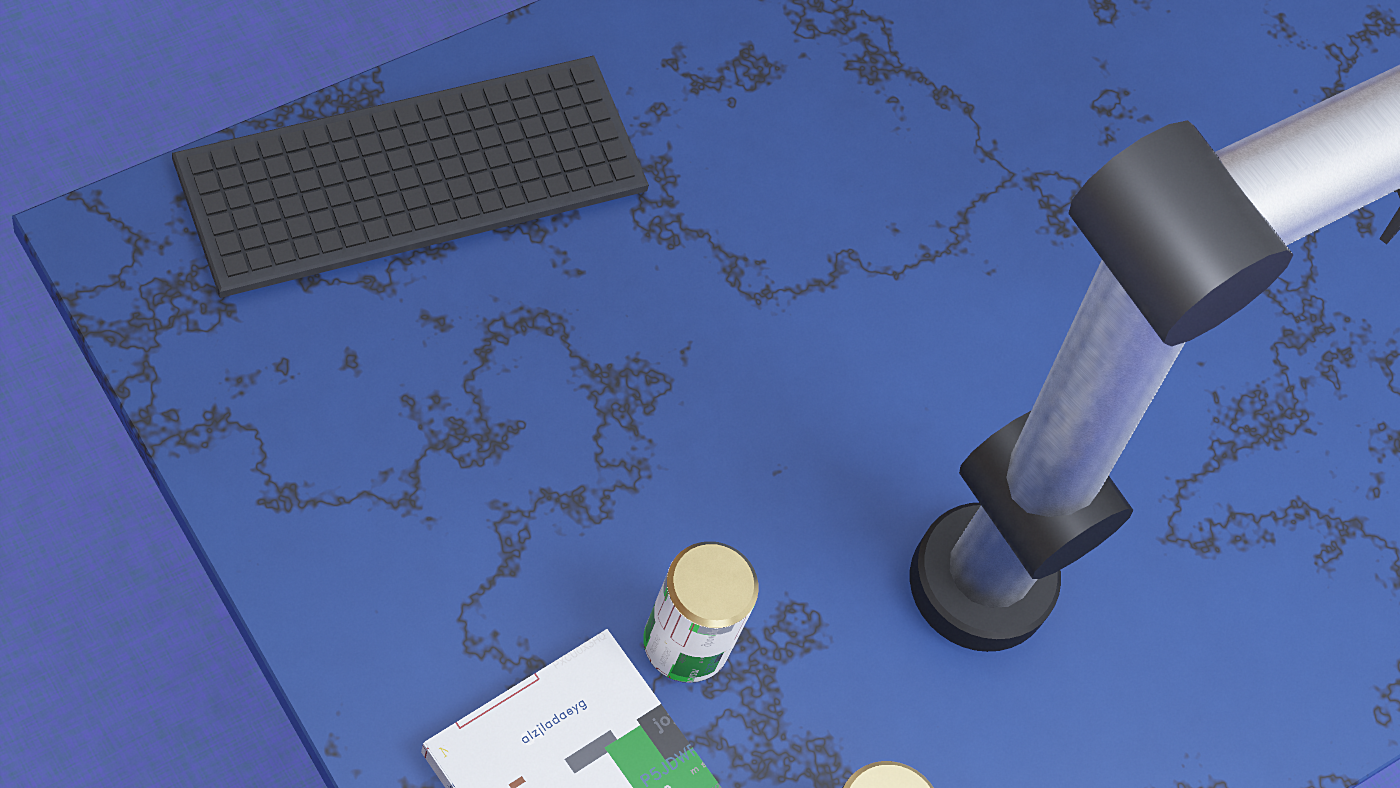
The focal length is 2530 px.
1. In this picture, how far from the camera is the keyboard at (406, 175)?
2.02 m.
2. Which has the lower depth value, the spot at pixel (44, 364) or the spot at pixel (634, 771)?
The spot at pixel (634, 771).
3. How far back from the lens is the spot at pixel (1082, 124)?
2.17 m.
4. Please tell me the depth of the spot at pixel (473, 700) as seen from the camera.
1.85 m.
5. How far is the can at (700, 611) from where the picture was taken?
1.78 m.
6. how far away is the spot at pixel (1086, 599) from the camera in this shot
1.97 m.
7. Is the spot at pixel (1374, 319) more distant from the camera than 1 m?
Yep.
